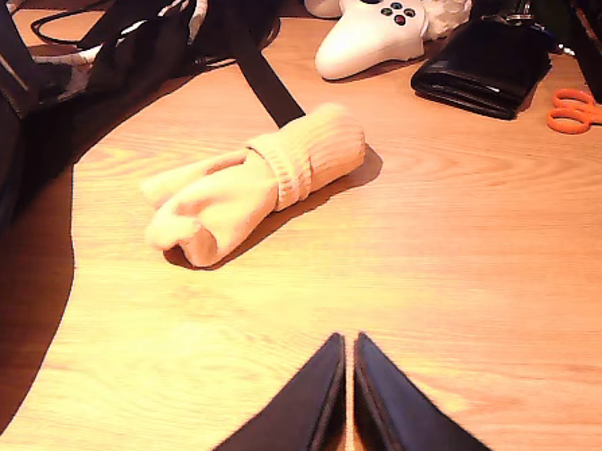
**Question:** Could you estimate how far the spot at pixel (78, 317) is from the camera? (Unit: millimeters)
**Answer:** 371 mm.

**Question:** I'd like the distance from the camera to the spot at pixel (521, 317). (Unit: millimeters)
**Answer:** 343 mm.

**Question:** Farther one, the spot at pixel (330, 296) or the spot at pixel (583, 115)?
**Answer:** The spot at pixel (583, 115).

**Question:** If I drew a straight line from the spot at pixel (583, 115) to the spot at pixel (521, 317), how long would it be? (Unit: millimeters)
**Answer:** 211 mm.

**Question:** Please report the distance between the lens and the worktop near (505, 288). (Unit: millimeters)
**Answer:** 359 mm.

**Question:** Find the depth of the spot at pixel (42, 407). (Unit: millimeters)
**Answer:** 330 mm.

